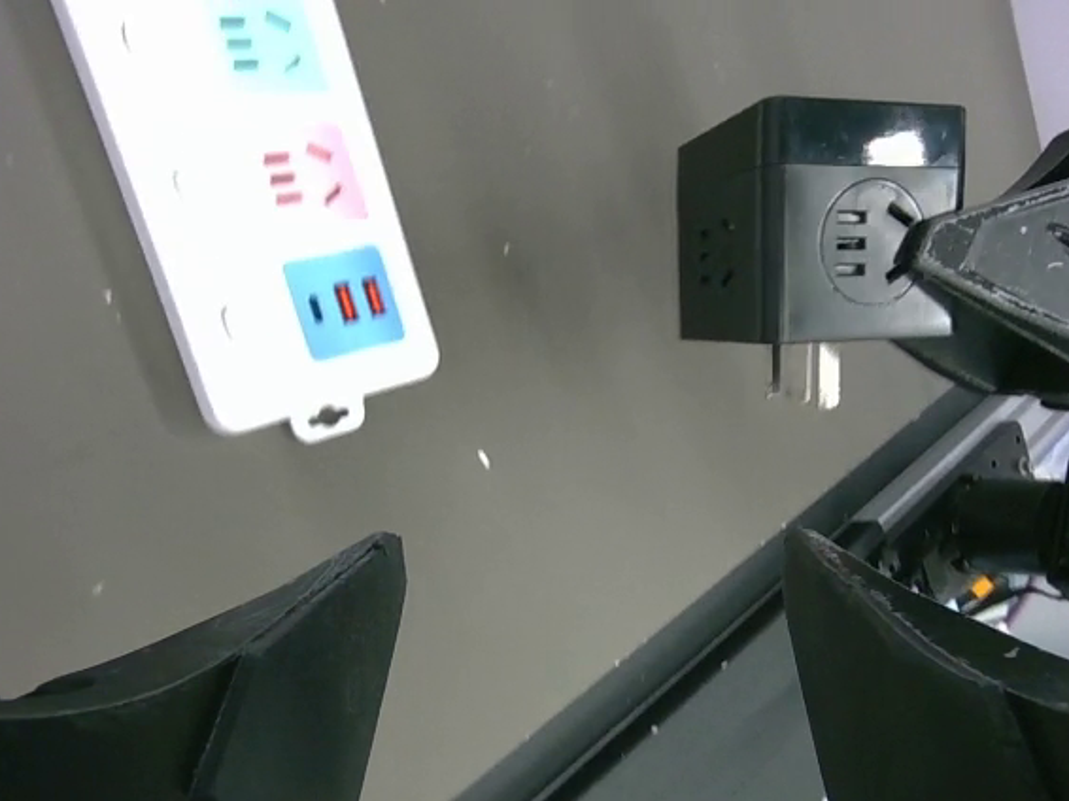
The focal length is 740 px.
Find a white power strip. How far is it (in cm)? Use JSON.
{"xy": [229, 108], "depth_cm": 22.6}
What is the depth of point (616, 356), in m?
0.35
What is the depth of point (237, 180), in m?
0.23
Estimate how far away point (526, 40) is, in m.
0.32
